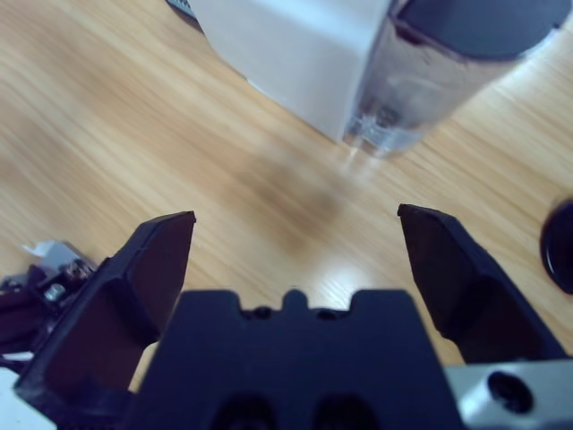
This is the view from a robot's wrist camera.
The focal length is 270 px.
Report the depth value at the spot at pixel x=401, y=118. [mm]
Close to 197mm.

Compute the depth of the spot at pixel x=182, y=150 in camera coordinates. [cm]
About 30.0cm.

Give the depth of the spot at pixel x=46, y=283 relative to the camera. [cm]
26.4cm from the camera.

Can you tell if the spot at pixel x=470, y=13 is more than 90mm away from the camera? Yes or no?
yes

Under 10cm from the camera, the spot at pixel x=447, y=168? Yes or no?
no

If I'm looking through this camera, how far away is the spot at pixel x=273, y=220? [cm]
29.1cm from the camera.

